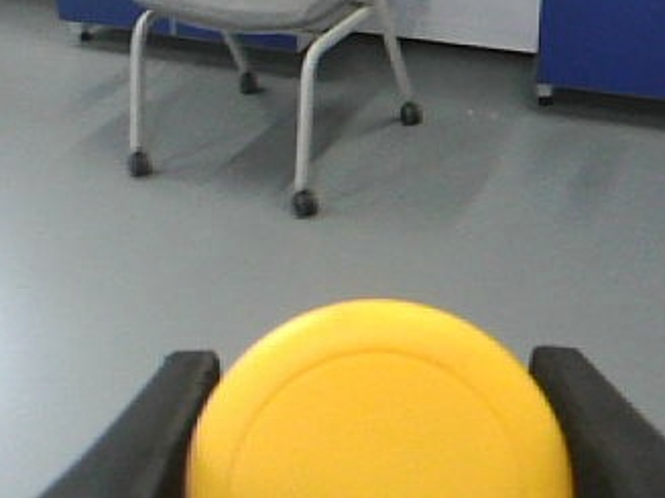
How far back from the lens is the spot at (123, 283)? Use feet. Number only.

6.4

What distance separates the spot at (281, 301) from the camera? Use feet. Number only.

6.2

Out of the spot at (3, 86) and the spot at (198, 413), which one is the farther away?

spot at (3, 86)

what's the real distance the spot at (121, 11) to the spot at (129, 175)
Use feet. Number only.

2.7

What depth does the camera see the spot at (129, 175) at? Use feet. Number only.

7.6

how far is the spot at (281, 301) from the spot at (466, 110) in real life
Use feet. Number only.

3.1

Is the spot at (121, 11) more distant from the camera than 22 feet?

nope

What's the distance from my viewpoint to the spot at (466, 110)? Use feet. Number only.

8.5

